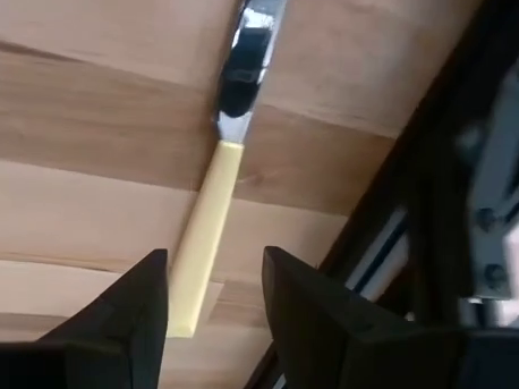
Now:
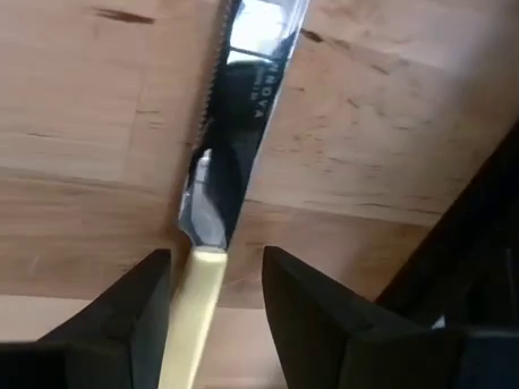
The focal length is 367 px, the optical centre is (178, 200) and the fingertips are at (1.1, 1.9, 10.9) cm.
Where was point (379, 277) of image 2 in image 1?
[359, 181]
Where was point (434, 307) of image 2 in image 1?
[395, 202]
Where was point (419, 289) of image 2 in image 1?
[388, 188]
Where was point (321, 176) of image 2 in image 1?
[316, 90]
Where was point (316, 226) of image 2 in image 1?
[312, 131]
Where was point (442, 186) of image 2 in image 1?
[401, 104]
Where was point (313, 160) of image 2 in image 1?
[310, 77]
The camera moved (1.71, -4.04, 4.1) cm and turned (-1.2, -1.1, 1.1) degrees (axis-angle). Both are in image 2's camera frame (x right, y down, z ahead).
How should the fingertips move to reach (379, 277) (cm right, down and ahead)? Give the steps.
Same point in image 1: (359, 181)
Lens distortion: small
Corrected for the turn = (359, 181) rotated by (1.2, 1.1, -1.1) degrees = (368, 169)
Parallax in y = 169 - 277 = -108 px
Pixels from centre = 169 - 200 = -31 px
Depth = (focal length * move down - pixels from centre * move ahead) / parallax = (367 * (-4.04) - (-31) * 4.1) / (-108) = (-1482.68 - (-127.1)) / (-108) = -1355.58 / (-108) = 12.6 cm
Right of the camera = (x - centre x) * depth / focal length = (379 - 178) * 12.6 / 367 = 6.9 cm
Down from the camera = (y - centre y) * depth / focal length = (277 - 200) * 12.6 / 367 = 2.6 cm
From the fingertips = (right, down, depth) - fingertips = (6.9, 2.6, 12.6) - (1.1, 1.9, 10.9) = (5.8, 0.7, 1.7) cm
Is that point where the fingertips would close? no
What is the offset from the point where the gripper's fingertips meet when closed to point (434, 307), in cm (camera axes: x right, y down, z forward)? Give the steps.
Same point in image 1: (395, 202)
Lens distortion: small
Corrected for the turn = (395, 202) rotated by (1.2, 1.1, -1.1) degrees = (405, 190)
Parallax in y = 190 - 307 = -117 px
Pixels from centre = 190 - 200 = -10 px
Depth = (focal length * move down - pixels from centre * move ahead) / parallax = (367 * (-4.04) - (-10) * 4.1) / (-117) = (-1482.68 - (-41)) / (-117) = -1441.68 / (-117) = 12.3 cm
Right of the camera ≈ 8.7 cm
Down from the camera ≈ 3.7 cm
From the fingertips = (right, down, depth) - fingertips = (8.7, 3.7, 12.3) - (1.1, 1.9, 10.9) = (7.6, 1.8, 1.4) cm
Is that point where the fingertips would close? no
